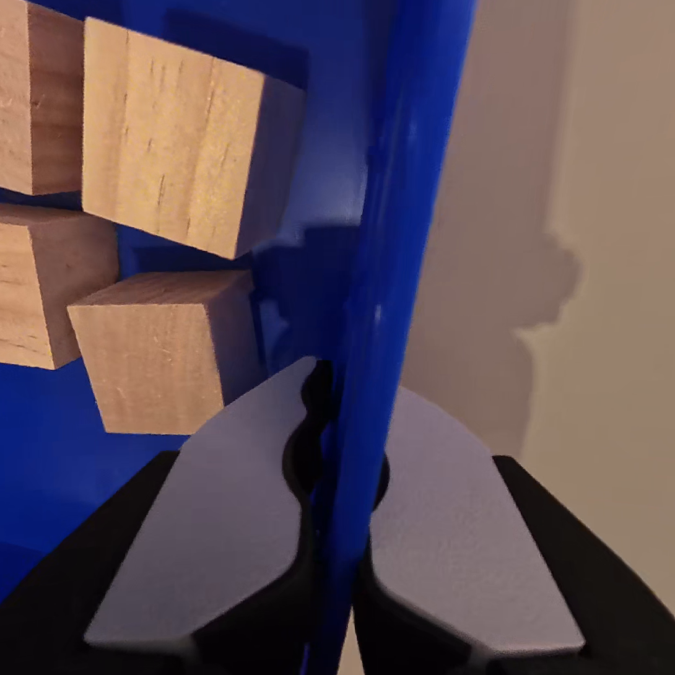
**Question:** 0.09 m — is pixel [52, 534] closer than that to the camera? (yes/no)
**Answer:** no

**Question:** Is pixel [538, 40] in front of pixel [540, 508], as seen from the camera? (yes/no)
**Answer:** no

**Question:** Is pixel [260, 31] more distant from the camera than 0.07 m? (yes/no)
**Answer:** yes

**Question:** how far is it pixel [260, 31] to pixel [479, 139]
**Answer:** approximately 0.063 m

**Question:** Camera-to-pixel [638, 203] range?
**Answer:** approximately 0.142 m

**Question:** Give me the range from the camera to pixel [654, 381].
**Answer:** approximately 0.156 m

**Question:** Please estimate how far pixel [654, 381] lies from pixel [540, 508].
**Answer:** approximately 0.102 m

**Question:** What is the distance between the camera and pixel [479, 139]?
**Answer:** approximately 0.144 m

